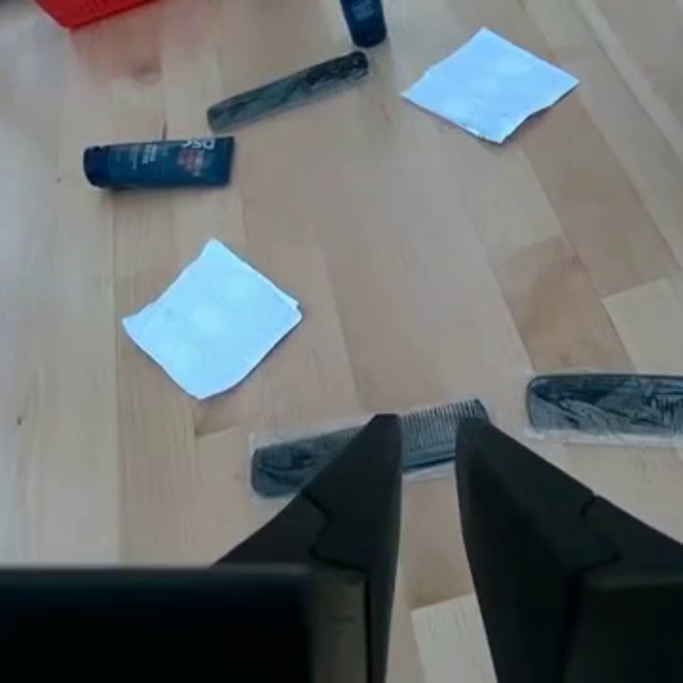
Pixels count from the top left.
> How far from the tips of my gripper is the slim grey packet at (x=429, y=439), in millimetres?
210 millimetres.
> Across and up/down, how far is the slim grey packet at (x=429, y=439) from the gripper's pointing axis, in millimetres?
Right: 16 millimetres, down: 103 millimetres.
